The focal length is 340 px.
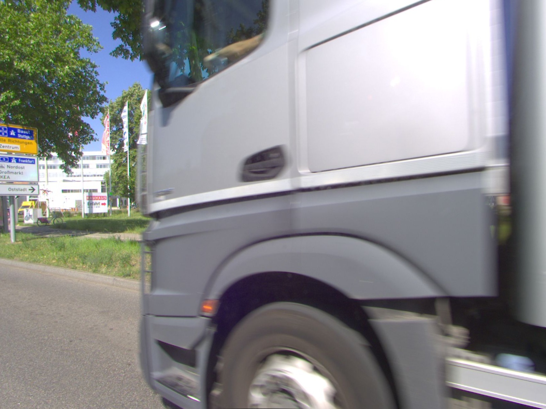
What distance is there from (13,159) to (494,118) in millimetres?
17591

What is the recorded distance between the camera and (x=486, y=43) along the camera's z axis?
1.10m

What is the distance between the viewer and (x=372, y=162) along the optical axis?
63.2 inches

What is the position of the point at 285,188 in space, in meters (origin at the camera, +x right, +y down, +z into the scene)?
(0.07, -0.08, 1.84)

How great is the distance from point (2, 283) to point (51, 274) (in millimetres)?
1151

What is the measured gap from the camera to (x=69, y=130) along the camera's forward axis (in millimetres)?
17091

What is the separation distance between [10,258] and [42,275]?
9.89 ft

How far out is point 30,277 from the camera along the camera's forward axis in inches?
298

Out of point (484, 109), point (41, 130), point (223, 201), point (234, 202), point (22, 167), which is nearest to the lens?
point (484, 109)

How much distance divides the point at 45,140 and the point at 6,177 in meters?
6.69

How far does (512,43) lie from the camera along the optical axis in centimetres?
111

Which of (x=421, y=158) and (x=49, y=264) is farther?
(x=49, y=264)

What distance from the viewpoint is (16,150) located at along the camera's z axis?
1412cm

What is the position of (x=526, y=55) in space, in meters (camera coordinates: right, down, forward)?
(0.81, -0.46, 1.11)

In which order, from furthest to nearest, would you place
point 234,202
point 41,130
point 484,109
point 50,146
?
point 50,146 > point 41,130 > point 234,202 > point 484,109

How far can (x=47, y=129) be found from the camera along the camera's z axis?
18429 millimetres

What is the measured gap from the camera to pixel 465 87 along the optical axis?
1125 millimetres

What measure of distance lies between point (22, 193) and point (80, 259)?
29.2 feet

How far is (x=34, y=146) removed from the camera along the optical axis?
14.7 metres

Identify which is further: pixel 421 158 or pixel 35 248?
pixel 35 248

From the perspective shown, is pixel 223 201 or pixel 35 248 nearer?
pixel 223 201

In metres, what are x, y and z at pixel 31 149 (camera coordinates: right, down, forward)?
(-10.71, -2.37, 14.57)

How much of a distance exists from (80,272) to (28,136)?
10288mm
